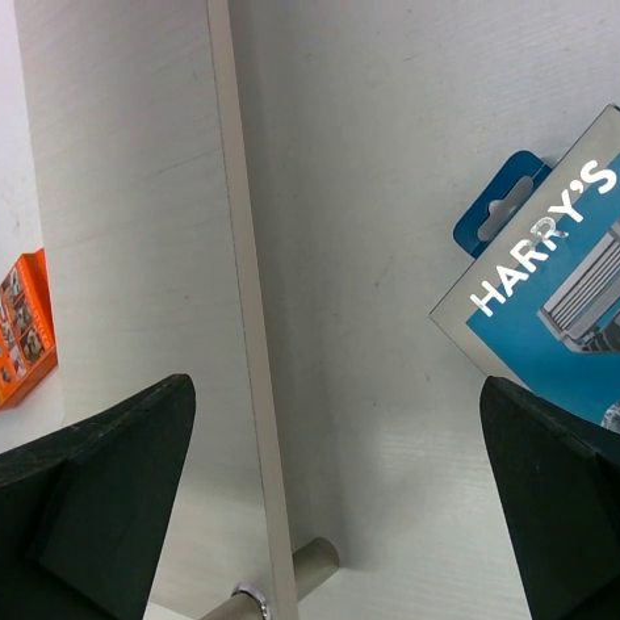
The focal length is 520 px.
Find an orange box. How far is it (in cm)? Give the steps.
Location: (12, 335)
Edges: (4, 279), (19, 402)
Apparent span = sqrt((19 - 4)^2 + (402 - 279)^2) = 124 px
True span ≈ 13.3 cm
Distance from the camera = focal length * true span / apparent span = 520 * 13.3 / 124 = 55.8 cm
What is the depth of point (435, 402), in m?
0.278
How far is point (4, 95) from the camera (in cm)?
52.8
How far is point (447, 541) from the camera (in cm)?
28.1
